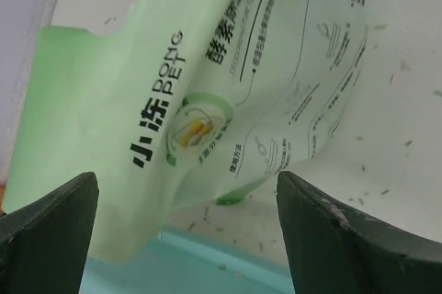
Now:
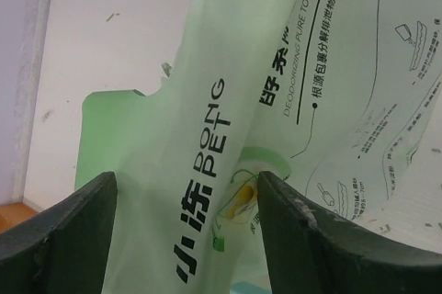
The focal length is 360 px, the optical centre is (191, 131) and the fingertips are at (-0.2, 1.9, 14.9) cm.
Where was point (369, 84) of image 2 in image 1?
[295, 61]
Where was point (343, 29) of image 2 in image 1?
[276, 20]
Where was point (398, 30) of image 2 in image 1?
[319, 27]
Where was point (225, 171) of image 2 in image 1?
[179, 95]
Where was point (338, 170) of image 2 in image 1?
[273, 130]
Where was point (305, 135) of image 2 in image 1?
[245, 90]
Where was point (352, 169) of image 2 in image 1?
[284, 132]
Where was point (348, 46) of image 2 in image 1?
[280, 32]
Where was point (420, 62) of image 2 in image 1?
[334, 53]
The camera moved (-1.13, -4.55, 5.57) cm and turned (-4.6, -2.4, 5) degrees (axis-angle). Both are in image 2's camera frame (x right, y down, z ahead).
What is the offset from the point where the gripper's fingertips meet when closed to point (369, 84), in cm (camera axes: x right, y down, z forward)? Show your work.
In image 1: (295, 61)
Lens distortion: small
Corrected for the turn = (295, 61) rotated by (4.6, 2.4, -5) degrees = (306, 20)
Shift in y = 20 - 84 = -64 px
Pixels from centre = 20 - 131 = -111 px
Depth = (focal length * move down - pixels from centre * move ahead) / shift = (360 * (-4.55) - (-111) * 5.57) / (-64) = (-1638 - (-618.27)) / (-64) = -1019.73 / (-64) = 15.9 cm
Right of the camera = (x - centre x) * depth / focal length = (369 - 191) * 15.9 / 360 = 7.9 cm
Down from the camera = (y - centre y) * depth / focal length = (84 - 131) * 15.9 / 360 = -2.1 cm
From the fingertips = (right, down, depth) - fingertips = (7.9, -2.1, 15.9) - (-0.2, 1.9, 14.9) = (8.1, -4.0, 1.0) cm
Between the fingers? no
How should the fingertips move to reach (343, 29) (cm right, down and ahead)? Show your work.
In image 1: (276, 20)
Lens distortion: small
Corrected for the turn = (276, 20) rotated by (4.6, 2.4, -5) degrees = (283, -22)
Shift in x = 283 - 343 = -60 px
Pixels from centre = 283 - 191 = 92 px
Depth = (focal length * move right - pixels from centre * move ahead) / shift = (360 * (-1.13) - 92 * 5.57) / (-60) = (-406.8 - 512.44) / (-60) = -919.24 / (-60) = 15.3 cm
Right of the camera = (x - centre x) * depth / focal length = (343 - 191) * 15.3 / 360 = 6.5 cm
Down from the camera = (y - centre y) * depth / focal length = (29 - 131) * 15.3 / 360 = -4.3 cm
From the fingertips = (right, down, depth) - fingertips = (6.5, -4.3, 15.3) - (-0.2, 1.9, 14.9) = (6.7, -6.2, 0.4) cm
Between the fingers? no
